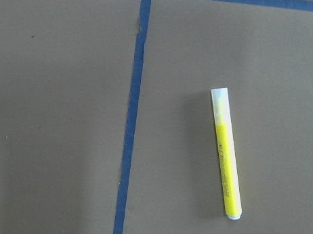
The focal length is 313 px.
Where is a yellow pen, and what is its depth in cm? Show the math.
Pixel: (226, 158)
Edges: (219, 89), (234, 219)
Apparent span = sqrt((234 - 219)**2 + (219 - 89)**2) = 131 px
Real span ~ 13.4 cm
Distance = focal length * real span / apparent span = 313 * 13.4 / 131 = 32.0 cm
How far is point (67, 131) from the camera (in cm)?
32.3
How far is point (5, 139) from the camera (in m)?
0.325
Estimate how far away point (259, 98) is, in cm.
31.7
